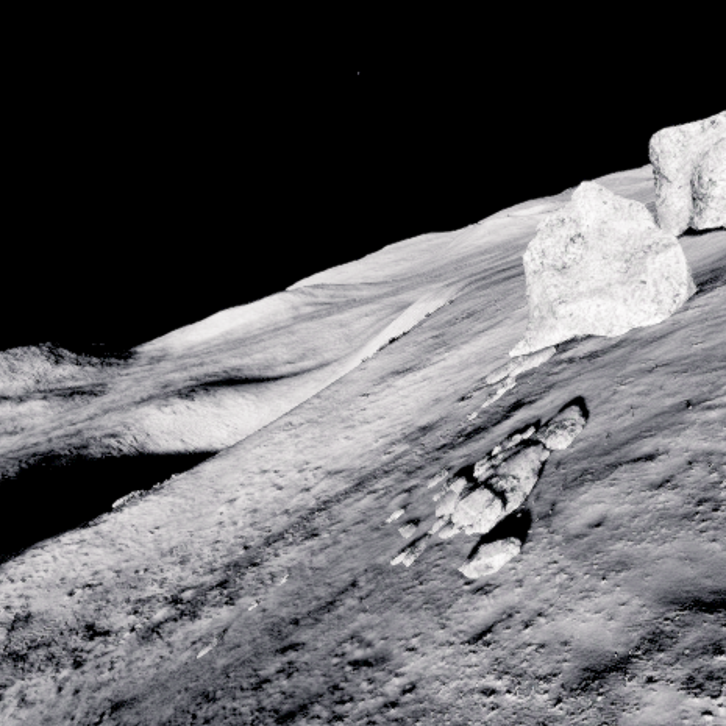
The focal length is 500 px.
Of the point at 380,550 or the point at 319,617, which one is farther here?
the point at 380,550

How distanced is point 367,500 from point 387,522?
4.16m

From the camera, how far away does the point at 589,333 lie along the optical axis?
18441 mm

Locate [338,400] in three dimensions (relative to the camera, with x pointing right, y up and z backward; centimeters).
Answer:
(-197, -334, -4373)

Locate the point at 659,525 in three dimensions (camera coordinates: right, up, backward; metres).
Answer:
(4.83, -2.65, -7.68)

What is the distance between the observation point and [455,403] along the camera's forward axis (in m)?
24.8

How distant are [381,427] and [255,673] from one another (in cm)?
1903

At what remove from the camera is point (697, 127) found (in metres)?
25.5

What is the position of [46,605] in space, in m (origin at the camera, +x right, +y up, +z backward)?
(-20.51, -15.91, -34.52)

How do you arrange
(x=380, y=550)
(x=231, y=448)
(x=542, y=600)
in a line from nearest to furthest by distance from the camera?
1. (x=542, y=600)
2. (x=380, y=550)
3. (x=231, y=448)

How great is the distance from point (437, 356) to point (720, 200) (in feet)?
65.8

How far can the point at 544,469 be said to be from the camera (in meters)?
12.1

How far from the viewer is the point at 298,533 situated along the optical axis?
73.1 feet

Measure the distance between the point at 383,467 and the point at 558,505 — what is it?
13455 mm

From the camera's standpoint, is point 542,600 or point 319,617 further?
point 319,617

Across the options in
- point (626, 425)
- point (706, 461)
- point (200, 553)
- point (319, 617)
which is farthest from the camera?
point (200, 553)

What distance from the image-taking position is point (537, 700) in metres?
6.21

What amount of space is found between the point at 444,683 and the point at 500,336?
87.3 ft

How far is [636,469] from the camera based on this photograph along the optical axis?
371 inches

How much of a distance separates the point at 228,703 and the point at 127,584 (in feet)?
77.7

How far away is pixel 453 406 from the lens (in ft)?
80.3

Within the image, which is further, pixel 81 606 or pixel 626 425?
pixel 81 606

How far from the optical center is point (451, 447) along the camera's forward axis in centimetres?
1903
